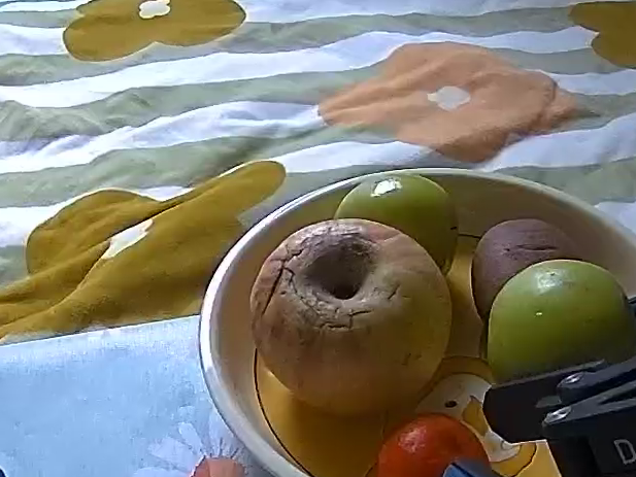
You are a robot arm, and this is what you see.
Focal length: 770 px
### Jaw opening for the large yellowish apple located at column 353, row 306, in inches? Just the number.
2.8

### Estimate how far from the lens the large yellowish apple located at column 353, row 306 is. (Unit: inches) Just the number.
10.2

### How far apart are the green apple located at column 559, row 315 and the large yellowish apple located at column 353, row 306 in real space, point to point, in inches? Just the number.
2.9

